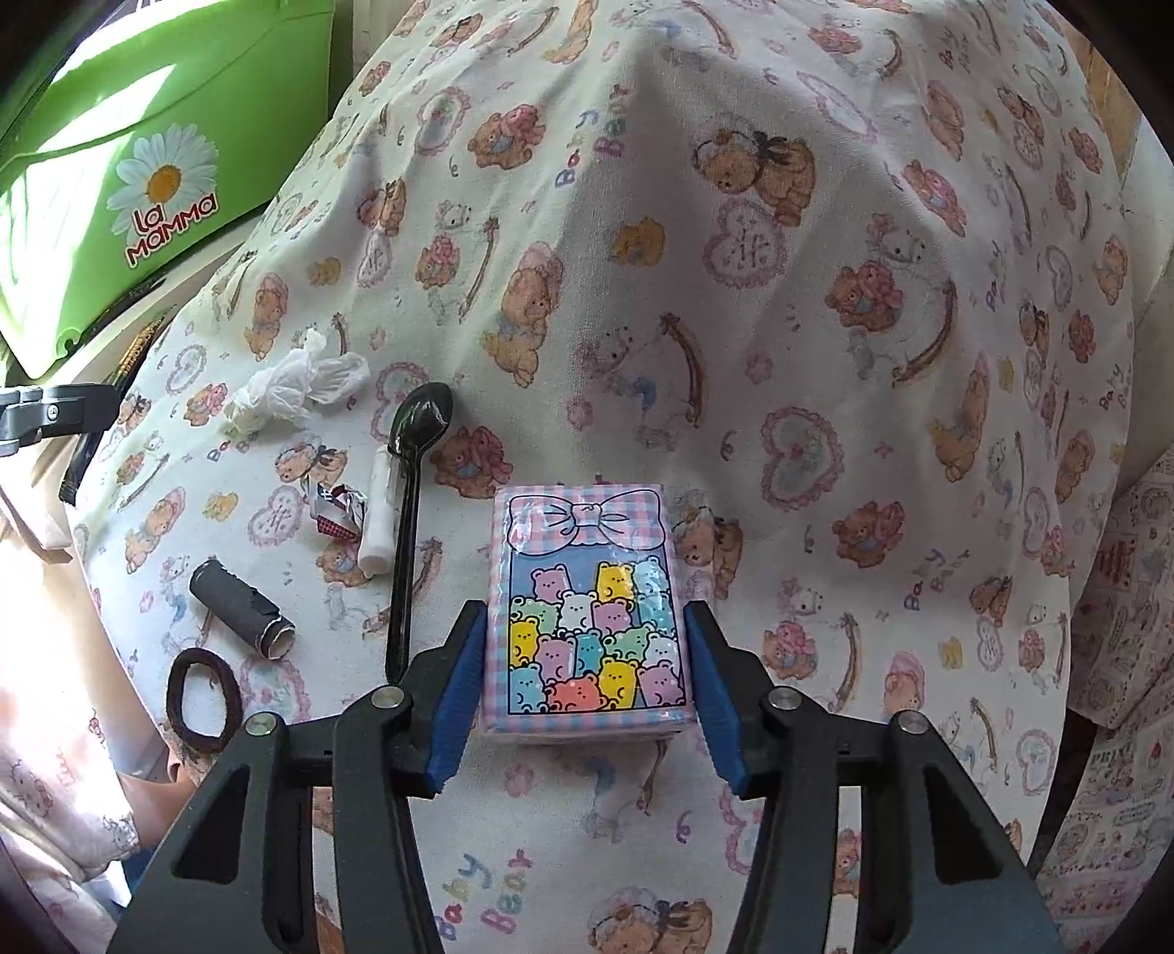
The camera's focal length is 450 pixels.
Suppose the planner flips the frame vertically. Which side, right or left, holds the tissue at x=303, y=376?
left
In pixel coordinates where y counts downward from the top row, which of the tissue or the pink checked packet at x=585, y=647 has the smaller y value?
the tissue
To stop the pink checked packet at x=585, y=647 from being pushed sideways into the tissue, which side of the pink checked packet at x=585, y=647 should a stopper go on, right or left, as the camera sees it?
left
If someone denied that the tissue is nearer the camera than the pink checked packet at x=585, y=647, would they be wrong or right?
right
